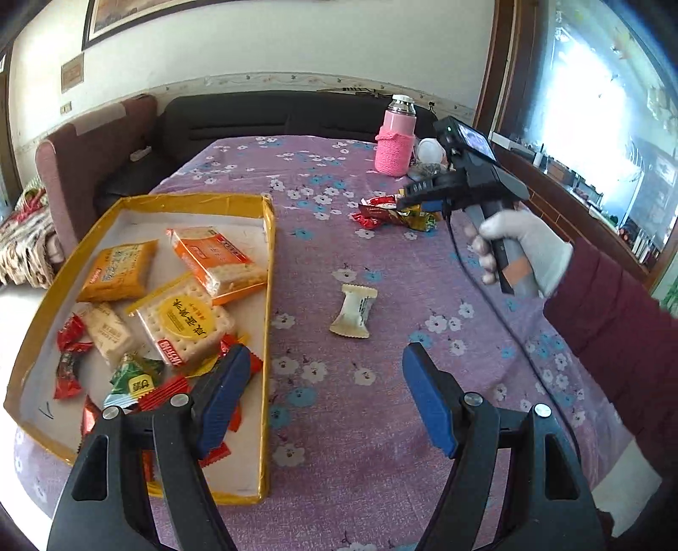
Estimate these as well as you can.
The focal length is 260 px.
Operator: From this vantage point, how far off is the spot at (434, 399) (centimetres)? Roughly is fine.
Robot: 8
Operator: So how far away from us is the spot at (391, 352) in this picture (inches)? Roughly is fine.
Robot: 9
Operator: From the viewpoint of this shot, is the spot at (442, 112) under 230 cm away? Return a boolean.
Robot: true
